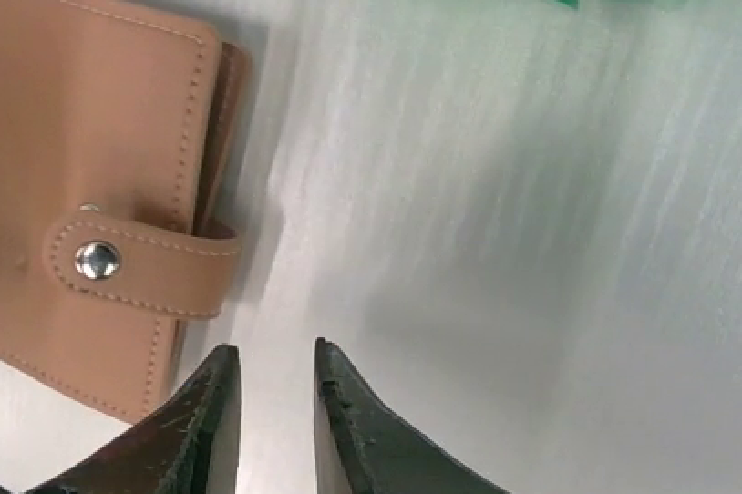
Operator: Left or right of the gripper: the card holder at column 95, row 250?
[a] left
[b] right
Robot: a
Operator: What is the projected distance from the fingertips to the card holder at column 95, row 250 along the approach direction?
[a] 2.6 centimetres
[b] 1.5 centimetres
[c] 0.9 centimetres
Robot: a
